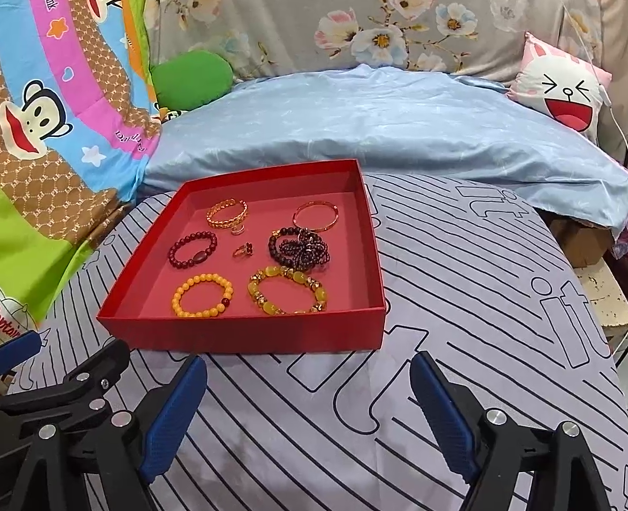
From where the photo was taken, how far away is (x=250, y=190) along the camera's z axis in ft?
1.272

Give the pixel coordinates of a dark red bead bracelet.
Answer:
(192, 249)

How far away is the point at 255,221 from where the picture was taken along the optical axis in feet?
1.193

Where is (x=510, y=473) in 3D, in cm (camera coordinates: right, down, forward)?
(4.6, 4.9, 4.2)

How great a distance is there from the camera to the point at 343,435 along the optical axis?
16.6 centimetres

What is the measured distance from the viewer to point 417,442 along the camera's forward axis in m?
0.154

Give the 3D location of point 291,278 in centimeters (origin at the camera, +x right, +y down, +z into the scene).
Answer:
(-2.2, 2.2, 27.8)

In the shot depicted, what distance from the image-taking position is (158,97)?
859mm

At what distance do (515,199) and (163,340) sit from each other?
0.475 metres

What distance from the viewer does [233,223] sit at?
1.182ft

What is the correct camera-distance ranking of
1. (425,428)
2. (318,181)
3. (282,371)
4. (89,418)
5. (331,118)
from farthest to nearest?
1. (331,118)
2. (318,181)
3. (282,371)
4. (425,428)
5. (89,418)

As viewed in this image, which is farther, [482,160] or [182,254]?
[482,160]

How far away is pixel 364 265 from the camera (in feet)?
0.914

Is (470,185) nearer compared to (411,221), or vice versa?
(411,221)

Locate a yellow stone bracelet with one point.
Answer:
(288, 290)

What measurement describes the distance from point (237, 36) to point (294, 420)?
4.293 feet

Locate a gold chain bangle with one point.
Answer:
[226,212]

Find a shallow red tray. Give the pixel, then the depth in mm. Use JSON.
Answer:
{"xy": [249, 335], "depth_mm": 199}

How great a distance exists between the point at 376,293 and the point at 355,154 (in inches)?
12.78

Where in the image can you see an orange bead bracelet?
(203, 294)

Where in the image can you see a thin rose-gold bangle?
(315, 215)

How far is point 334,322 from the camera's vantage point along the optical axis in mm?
186

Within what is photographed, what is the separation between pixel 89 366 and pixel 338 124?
551 mm
